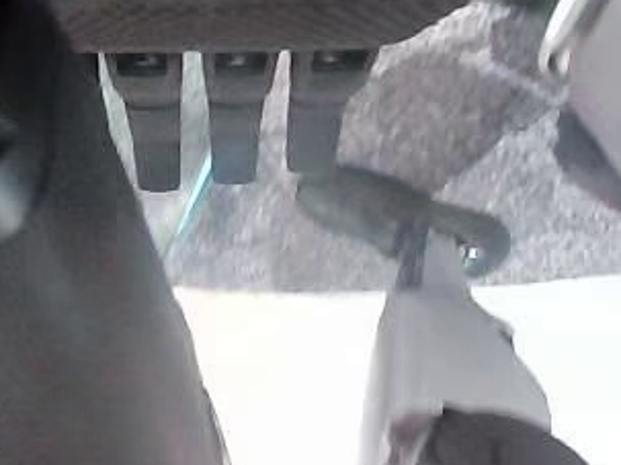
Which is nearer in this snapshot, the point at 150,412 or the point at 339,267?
the point at 150,412

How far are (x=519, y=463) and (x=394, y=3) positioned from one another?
0.285 meters

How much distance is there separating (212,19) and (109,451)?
0.064 m

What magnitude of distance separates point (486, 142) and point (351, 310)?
235 mm

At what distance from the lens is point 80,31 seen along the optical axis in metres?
0.084

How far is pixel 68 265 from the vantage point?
7.5 cm

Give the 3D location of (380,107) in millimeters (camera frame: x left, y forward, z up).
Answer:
(-65, 627, 123)

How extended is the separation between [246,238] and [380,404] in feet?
1.197

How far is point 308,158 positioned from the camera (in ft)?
0.543

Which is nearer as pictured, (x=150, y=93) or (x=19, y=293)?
(x=19, y=293)

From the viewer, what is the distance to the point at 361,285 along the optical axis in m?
0.709

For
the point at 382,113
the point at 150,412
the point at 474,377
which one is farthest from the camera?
the point at 382,113

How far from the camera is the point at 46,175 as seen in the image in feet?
0.227

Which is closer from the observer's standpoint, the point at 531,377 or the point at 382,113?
the point at 531,377

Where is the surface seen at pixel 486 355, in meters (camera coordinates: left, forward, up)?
(-0.103, 0.408, -0.074)

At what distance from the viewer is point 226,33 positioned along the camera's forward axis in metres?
0.089

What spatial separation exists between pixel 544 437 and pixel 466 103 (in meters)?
0.355

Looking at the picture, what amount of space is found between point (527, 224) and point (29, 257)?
0.632 meters

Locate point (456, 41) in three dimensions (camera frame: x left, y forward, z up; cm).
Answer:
(-12.5, 58.7, 17.1)

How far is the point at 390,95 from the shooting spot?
62.1 cm

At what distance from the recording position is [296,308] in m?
0.745

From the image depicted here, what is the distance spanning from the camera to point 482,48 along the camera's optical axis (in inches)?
23.12

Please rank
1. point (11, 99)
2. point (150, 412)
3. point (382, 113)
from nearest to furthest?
point (11, 99) → point (150, 412) → point (382, 113)
